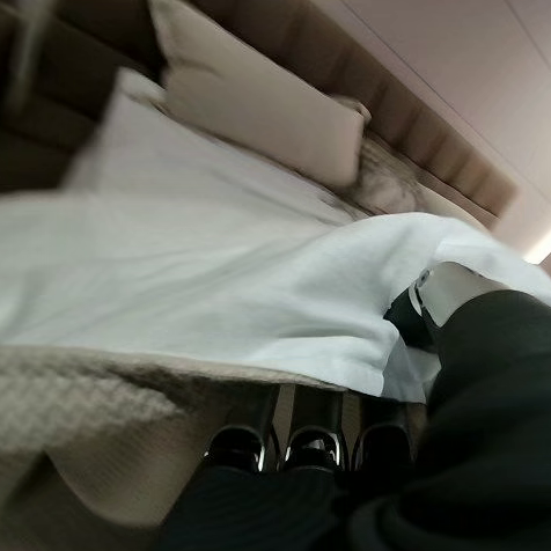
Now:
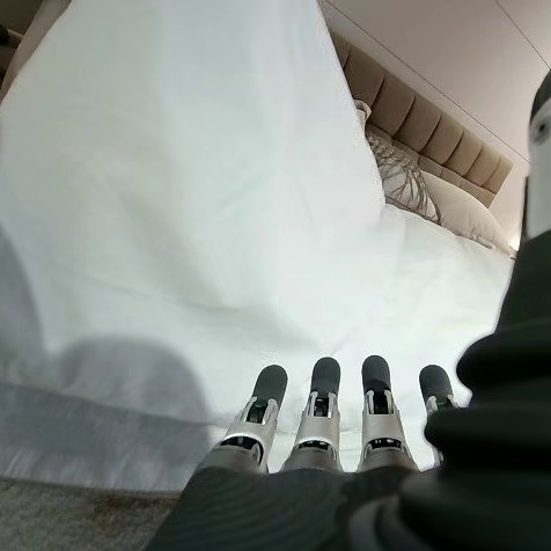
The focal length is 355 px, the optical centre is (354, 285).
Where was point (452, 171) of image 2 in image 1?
[455, 190]
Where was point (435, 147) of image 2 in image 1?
[439, 163]
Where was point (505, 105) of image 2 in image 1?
[517, 127]
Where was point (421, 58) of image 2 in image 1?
[430, 66]
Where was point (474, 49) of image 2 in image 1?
[487, 62]
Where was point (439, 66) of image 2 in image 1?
[448, 77]
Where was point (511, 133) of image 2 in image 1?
[521, 157]
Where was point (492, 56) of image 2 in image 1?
[507, 72]
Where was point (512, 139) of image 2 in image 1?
[522, 163]
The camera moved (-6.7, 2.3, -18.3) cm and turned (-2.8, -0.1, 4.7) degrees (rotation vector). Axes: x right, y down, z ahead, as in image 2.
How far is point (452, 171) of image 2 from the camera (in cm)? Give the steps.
In image 1: (455, 190)
Lens distortion: small
Without the rotation = (455, 190) rotated by (2.8, 0.1, -4.7) degrees = (448, 163)
Disparity in y = 163 - 171 = -8 px, too small to triangulate
Depth: about 198.7 cm
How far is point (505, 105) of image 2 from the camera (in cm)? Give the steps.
In image 1: (517, 127)
Lens distortion: small
Without the rotation = (517, 127) rotated by (2.8, 0.1, -4.7) degrees = (507, 92)
Disparity in y = 92 - 105 = -13 px
Pixels from centre = 92 - 285 = -193 px
Depth = (focal length * move down - pixels from centre * move ahead) / disparity = (355 * 2.3 - (-193) * (-18.3)) / (-13) = (816.5 - 3531.9) / (-13) = -2715.4 / (-13) = 208.9 cm
